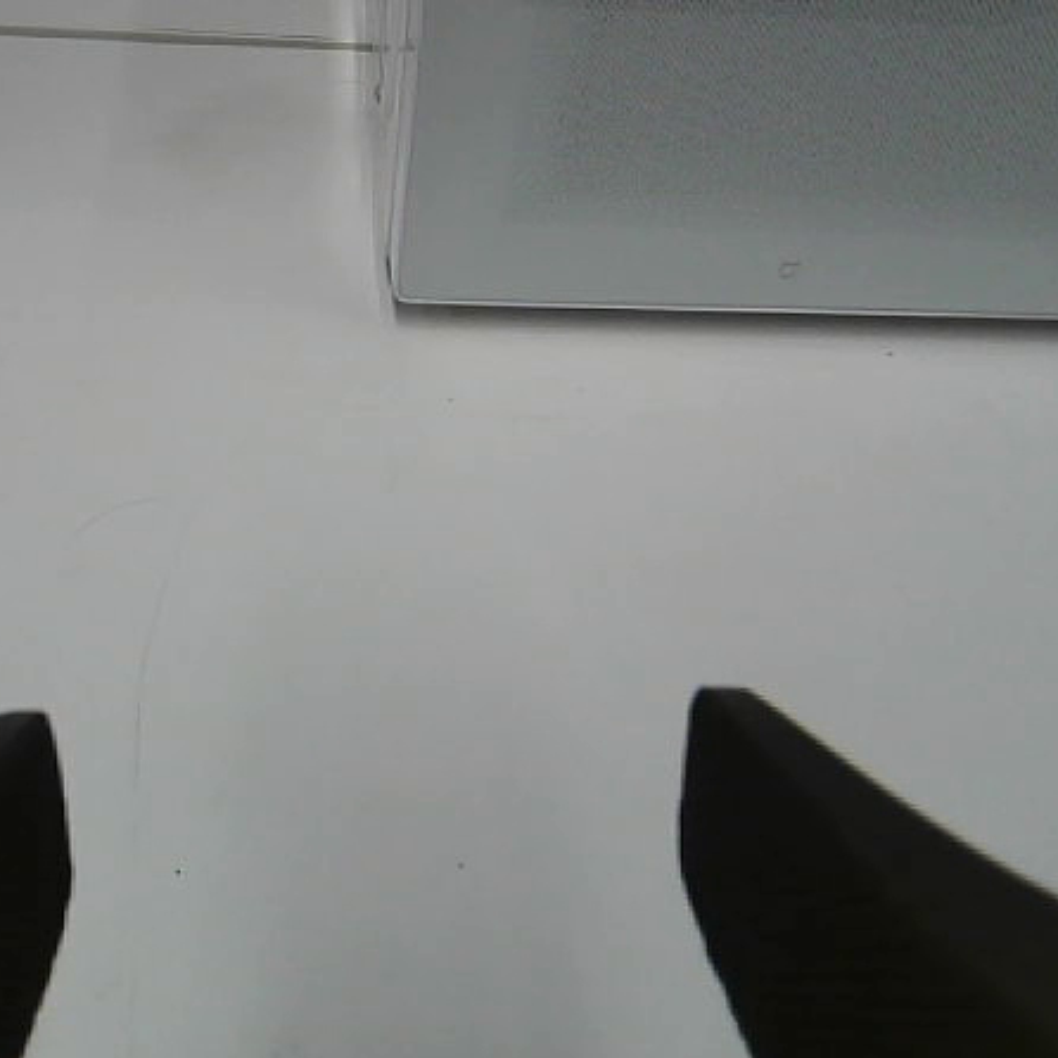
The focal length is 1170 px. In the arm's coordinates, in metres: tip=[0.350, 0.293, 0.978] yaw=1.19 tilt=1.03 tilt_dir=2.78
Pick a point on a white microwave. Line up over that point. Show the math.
White microwave: at (750, 155)
Spot straight below the gripper: below the picture
Gap right in the picture ≈ 0.142 m
Gap up in the picture ≈ 0.332 m
Picture right, in the arm's axes = (cos(yaw), sin(yaw)) = (cos(1.19), sin(1.19)) = (0.372, 0.928)
Picture up, in the arm's axes = (-sin(yaw), cos(yaw)) = (-0.928, 0.372)
Move = gap right * picture right + gap up * picture up = 0.142 * (0.372, 0.928) + 0.332 * (-0.928, 0.372) = (-0.255, 0.255) m
Target = tip + move = (0.350, 0.293) + (-0.255, 0.255) = (0.095, 0.548) m
Distance to move = sqrt((-0.255)^2 + 0.255^2) = 0.361 m
Lined up already (within 0.02 m)? 0.361 >= 0.02, so no
